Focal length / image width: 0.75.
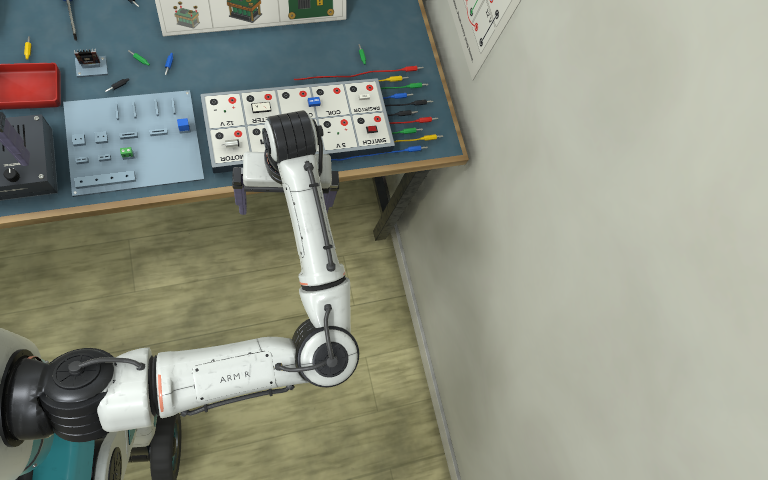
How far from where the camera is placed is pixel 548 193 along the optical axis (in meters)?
1.075

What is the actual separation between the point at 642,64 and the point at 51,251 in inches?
70.91

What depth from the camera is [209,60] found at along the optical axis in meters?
1.296

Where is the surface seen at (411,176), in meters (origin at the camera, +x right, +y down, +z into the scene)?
(0.075, -0.173, 1.584)

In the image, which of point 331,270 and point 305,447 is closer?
point 331,270

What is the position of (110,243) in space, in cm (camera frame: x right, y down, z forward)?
(-89.8, 1.1, 191.2)

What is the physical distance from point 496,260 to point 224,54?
771 millimetres

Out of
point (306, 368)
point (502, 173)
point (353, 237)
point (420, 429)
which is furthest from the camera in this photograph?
point (353, 237)

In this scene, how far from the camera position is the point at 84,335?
181.1 centimetres

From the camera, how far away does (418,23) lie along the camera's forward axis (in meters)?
1.441

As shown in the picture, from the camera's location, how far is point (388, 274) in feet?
6.785

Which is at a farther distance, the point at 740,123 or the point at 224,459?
the point at 224,459

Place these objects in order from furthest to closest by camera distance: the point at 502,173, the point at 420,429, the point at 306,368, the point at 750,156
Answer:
the point at 420,429 → the point at 502,173 → the point at 306,368 → the point at 750,156

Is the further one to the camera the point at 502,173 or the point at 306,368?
the point at 502,173

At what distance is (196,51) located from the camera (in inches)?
51.06

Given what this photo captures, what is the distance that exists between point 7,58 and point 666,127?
125.4 centimetres

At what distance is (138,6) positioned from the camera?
4.252 feet

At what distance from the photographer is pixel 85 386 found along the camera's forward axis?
0.696 metres

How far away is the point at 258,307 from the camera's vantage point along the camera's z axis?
6.374ft

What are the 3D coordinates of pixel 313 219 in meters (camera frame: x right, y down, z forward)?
(-0.093, -0.027, 0.772)

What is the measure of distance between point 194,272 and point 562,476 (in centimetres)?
129.8

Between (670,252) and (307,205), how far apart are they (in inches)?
19.67

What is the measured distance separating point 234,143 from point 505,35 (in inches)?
22.88
